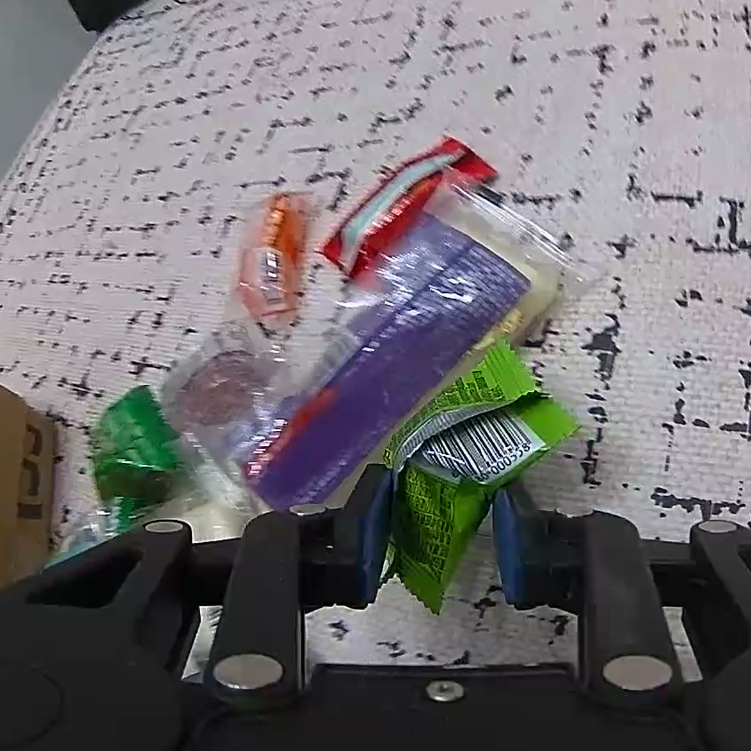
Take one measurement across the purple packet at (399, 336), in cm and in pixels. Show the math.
Actual span ≈ 10.1 cm
Opposite edges: (258, 494), (482, 245)
Span in pixels = sqrt((482 - 258)^2 + (494 - 245)^2) = 335 px
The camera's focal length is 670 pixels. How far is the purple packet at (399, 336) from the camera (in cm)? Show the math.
Distance = focal length * actual span / span in pixels = 670 * 10.1 / 335 = 20.2 cm
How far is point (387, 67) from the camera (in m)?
0.321
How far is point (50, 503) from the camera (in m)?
0.271
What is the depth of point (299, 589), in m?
0.074
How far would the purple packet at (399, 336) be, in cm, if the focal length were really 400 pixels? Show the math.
Distance = focal length * actual span / span in pixels = 400 * 10.1 / 335 = 12.1 cm
